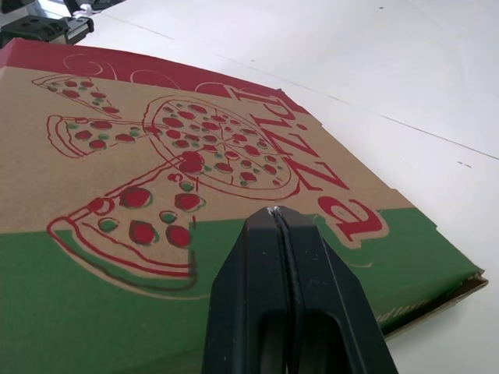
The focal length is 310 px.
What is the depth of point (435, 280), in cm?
13.0
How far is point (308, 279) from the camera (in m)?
0.063
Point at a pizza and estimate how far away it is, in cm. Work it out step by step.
Location: (224, 152)
Edge pixels: (143, 118), (297, 180)
Apparent span = √((297 - 143)² + (180 - 118)²) = 166 px
Physical span ≈ 8.3 cm
Distance = focal length × physical span / apparent span = 310 × 8.3 / 166 = 15.5 cm
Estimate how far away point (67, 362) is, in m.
0.067
